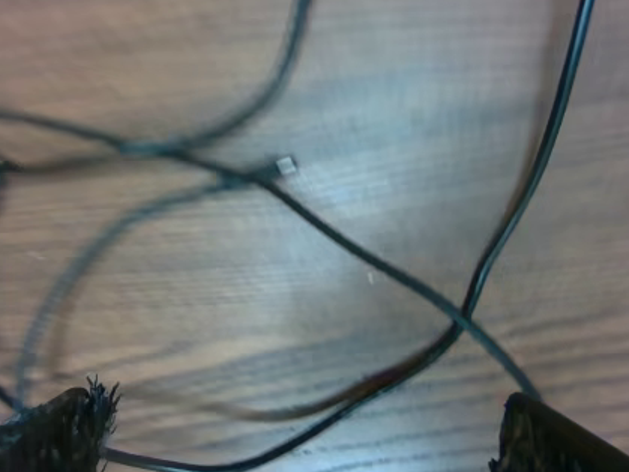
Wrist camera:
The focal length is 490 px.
The real-world distance between pixel (81, 59) and pixel (620, 463) is approximately 0.247 meters.
The distance between the lens and pixel (454, 364) is 0.209 meters.
The camera's distance to pixel (407, 24) comes out to 0.209 meters.
Of pixel (620, 463) and pixel (407, 247), the one with the larger depth is pixel (407, 247).
Measured from the camera, pixel (563, 217) is 0.203 meters away.
